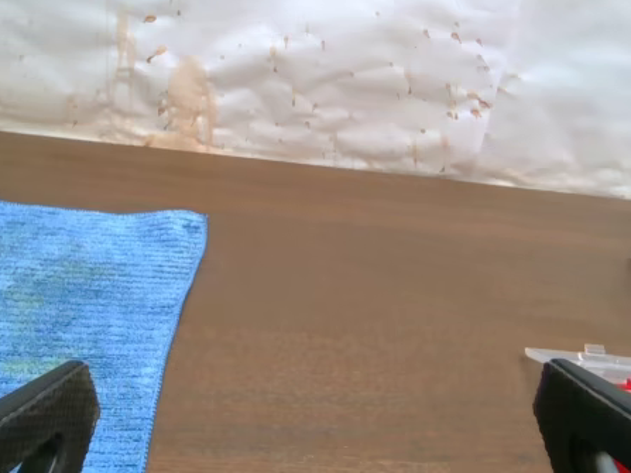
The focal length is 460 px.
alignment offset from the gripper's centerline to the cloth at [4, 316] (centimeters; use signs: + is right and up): -22.3, -12.9
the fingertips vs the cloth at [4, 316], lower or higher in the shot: lower
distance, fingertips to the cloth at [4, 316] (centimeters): 30.9
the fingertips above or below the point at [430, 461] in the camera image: above
